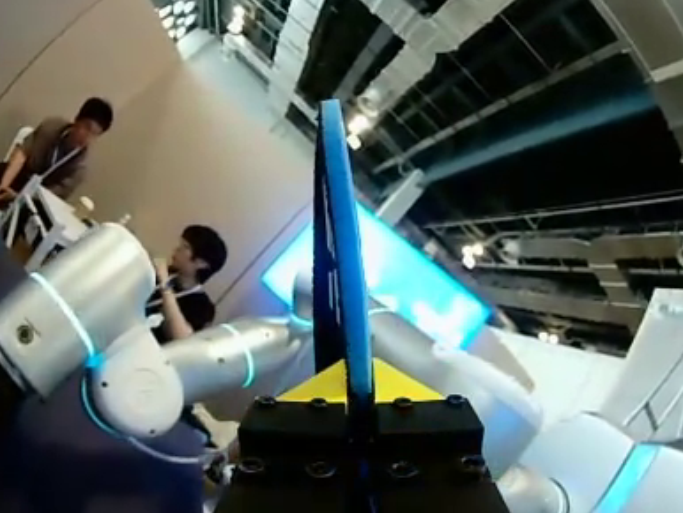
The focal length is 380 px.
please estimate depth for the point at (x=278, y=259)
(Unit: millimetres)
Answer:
1905 mm
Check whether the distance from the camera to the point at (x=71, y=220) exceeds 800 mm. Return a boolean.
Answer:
true
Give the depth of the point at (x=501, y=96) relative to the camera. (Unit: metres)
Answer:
4.613 m
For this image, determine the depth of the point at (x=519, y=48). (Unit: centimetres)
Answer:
382.6 cm
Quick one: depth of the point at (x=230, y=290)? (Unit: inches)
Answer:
81.3 in
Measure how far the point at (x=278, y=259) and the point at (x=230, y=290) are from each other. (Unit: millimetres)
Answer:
392 mm
